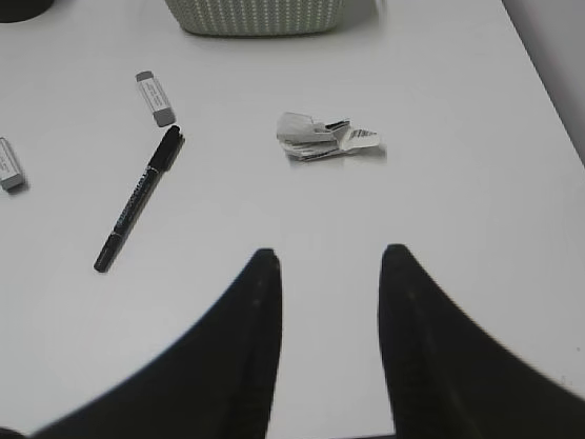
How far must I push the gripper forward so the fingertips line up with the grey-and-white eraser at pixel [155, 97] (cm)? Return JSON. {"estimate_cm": 33.5}
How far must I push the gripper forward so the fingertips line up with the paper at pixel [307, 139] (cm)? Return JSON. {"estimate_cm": 29.2}
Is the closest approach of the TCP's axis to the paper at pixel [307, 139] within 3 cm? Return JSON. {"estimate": false}
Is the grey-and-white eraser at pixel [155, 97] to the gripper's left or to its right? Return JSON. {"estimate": "left"}
